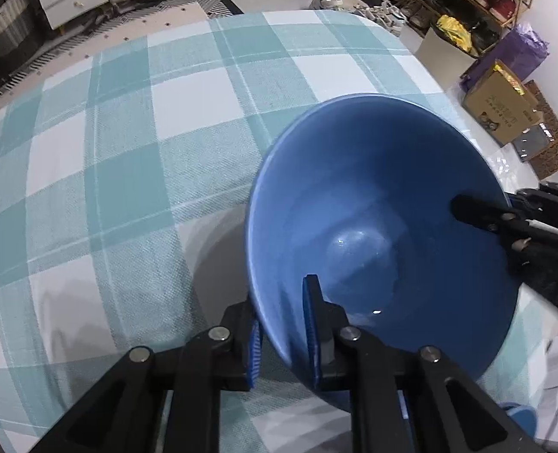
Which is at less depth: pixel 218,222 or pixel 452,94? Pixel 218,222 is nearer the lens.
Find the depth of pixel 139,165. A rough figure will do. Depth: 19 centimetres.
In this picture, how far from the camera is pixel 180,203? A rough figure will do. Estimated at 19 centimetres.
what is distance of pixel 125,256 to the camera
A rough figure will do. Somewhere near 17 centimetres.
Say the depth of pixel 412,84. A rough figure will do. That's 27 centimetres.
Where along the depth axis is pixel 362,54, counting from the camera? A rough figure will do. Close to 27 centimetres.
